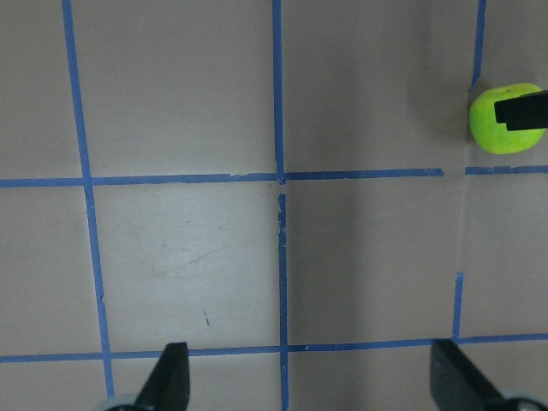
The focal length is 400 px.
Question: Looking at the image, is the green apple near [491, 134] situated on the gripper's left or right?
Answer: Right.

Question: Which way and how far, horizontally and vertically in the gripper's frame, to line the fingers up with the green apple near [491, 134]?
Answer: Right: 22.6 centimetres; up: 10.5 centimetres.

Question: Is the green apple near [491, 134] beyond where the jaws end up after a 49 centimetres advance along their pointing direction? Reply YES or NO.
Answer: NO

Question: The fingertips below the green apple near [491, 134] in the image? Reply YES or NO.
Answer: YES.

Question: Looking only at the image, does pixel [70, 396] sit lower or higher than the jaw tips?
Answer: Lower.

